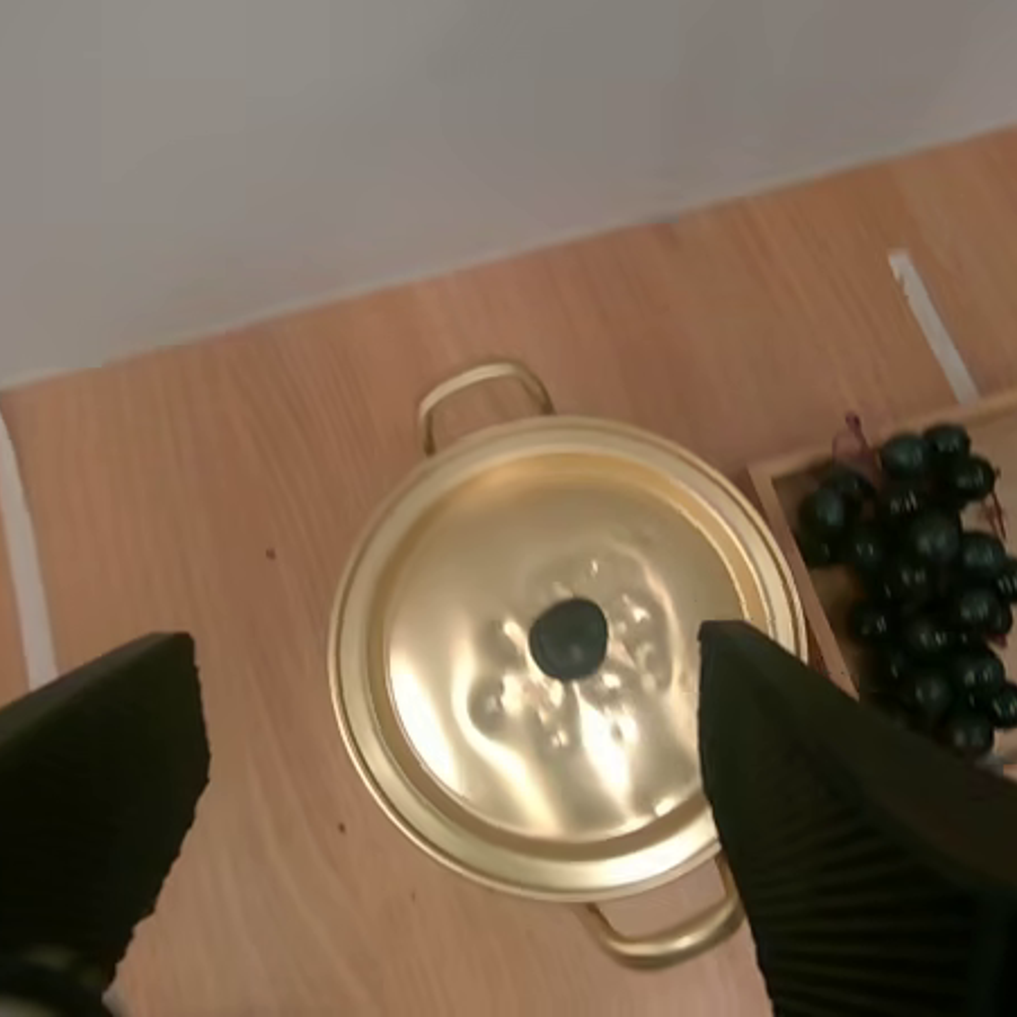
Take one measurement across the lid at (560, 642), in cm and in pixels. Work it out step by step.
Real size ≈ 16.7 cm
Edges: (460, 869), (652, 436)
Size in pixels = sqrt((652 - 460)^2 + (869 - 436)^2) = 474 px
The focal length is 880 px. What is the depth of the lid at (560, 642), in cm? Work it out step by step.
Depth = focal length * real size / size in pixels = 880 * 16.7 / 474 = 31.0 cm
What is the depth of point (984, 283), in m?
0.459
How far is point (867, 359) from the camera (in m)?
0.442
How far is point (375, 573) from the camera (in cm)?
31.4
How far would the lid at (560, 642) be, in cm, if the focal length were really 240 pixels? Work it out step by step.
Depth = focal length * real size / size in pixels = 240 * 16.7 / 474 = 8.5 cm
